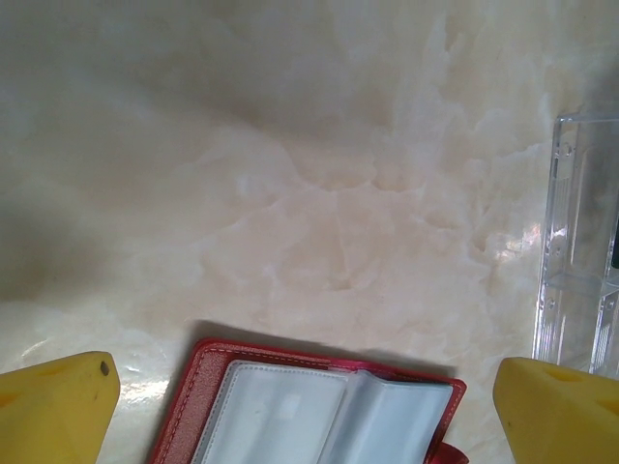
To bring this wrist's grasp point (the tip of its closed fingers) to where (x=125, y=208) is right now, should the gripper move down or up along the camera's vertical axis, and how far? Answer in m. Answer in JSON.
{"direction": "up", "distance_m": 0.042}

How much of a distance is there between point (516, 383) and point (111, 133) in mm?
121

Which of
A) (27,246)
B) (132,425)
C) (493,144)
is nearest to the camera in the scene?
(27,246)

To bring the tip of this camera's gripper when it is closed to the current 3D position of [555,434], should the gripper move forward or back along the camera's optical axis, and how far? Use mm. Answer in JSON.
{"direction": "back", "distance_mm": 20}

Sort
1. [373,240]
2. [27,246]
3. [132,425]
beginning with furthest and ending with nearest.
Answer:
[373,240], [132,425], [27,246]

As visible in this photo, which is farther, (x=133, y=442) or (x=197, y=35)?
(x=133, y=442)

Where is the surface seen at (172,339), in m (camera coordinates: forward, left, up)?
(0.129, 0.044, -0.036)

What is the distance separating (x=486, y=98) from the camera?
17.4 cm

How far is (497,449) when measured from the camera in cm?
26.2

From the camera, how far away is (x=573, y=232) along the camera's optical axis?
238mm

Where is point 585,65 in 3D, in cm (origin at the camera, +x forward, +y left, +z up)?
(20.5, -15.4, 9.3)

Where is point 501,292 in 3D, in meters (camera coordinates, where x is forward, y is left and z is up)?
(0.218, -0.114, -0.033)

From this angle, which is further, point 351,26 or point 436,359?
point 436,359

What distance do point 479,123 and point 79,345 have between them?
0.601ft

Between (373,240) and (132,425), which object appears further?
(373,240)

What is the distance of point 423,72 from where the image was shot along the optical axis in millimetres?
153

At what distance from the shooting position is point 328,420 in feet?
0.56

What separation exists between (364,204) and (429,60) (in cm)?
6.4

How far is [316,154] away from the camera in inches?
5.45

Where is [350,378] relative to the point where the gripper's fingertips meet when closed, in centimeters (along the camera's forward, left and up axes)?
(7.5, -2.0, -3.0)

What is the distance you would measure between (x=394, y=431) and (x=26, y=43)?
200 mm

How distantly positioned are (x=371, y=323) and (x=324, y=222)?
0.06 meters

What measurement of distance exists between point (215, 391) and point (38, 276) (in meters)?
0.07

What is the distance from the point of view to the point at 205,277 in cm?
12.9

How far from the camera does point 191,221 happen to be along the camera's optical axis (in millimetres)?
122

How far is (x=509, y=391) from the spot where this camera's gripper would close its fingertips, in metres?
0.05

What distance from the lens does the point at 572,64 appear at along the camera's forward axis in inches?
7.84
